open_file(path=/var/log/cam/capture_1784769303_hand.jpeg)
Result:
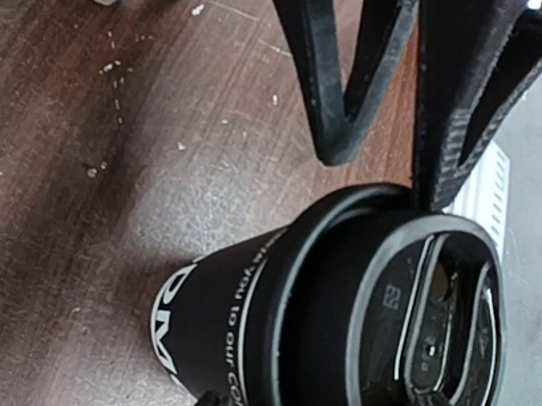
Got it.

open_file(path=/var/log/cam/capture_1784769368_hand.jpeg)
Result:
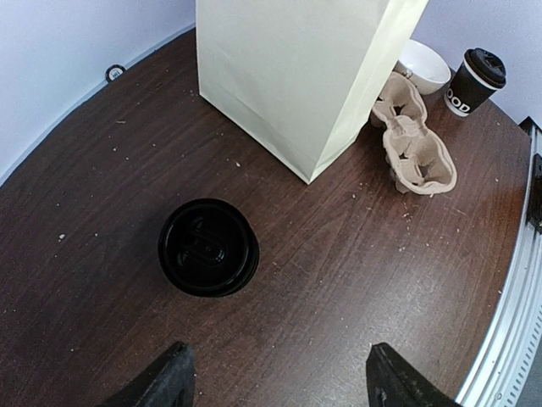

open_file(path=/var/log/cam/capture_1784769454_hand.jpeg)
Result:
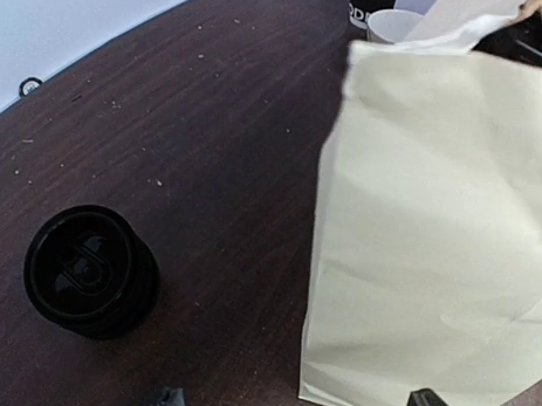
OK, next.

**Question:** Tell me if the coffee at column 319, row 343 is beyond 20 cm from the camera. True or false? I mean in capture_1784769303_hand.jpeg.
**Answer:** false

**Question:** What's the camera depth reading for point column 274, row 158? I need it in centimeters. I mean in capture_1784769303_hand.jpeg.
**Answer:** 23.3

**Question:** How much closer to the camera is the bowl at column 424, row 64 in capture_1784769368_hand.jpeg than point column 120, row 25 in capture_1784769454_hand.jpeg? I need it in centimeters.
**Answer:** 14.5

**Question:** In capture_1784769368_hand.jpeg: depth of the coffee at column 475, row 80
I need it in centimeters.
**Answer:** 36.3

